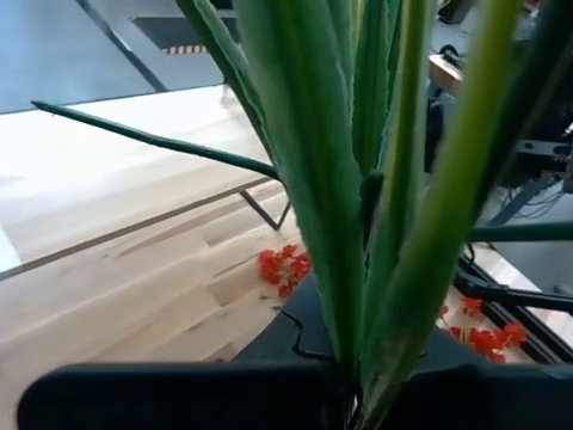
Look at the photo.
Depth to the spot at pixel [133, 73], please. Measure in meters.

2.416 m

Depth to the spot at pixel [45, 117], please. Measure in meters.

0.448 m

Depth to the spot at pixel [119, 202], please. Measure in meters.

0.401 m

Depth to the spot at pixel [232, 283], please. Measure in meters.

0.549 m

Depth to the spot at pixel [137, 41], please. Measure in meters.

2.680 m

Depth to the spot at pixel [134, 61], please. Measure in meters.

2.503 m

